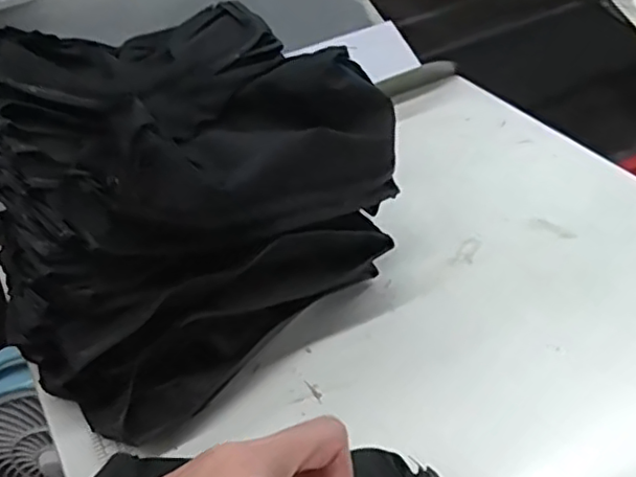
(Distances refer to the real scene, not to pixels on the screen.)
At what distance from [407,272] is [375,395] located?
0.389 feet

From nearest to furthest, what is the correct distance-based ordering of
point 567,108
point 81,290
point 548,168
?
point 81,290
point 548,168
point 567,108

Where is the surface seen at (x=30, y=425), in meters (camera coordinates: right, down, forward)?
(-0.292, 0.190, 0.629)

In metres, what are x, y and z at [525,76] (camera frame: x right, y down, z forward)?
(0.525, -0.414, 1.757)

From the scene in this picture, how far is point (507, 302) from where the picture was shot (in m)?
0.505

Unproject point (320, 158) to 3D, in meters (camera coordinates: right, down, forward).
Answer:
(0.001, -0.054, 0.443)

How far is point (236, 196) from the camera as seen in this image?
407mm

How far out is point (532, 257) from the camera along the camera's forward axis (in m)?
0.543

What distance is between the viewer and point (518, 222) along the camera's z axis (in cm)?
57.3

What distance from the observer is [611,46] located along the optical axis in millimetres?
1672

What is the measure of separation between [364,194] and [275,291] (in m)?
0.096

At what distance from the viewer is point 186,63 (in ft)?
1.745

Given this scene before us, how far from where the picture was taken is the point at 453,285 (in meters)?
0.515

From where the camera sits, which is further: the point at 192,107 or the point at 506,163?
the point at 506,163

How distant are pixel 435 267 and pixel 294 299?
13.0 cm

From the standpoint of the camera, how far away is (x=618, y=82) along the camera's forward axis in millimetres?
1670

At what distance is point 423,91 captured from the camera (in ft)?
2.423

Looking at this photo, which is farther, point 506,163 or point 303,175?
point 506,163

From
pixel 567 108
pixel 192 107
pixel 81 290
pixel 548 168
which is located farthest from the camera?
pixel 567 108

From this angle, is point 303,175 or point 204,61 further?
point 204,61

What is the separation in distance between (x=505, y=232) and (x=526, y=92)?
130.4cm

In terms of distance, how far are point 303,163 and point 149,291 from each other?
13.3 centimetres

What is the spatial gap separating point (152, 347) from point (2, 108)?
225 mm
